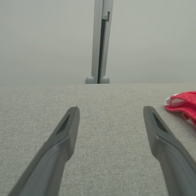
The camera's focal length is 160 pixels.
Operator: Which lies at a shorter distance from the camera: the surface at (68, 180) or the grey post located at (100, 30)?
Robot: surface at (68, 180)
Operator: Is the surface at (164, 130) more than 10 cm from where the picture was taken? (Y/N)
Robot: N
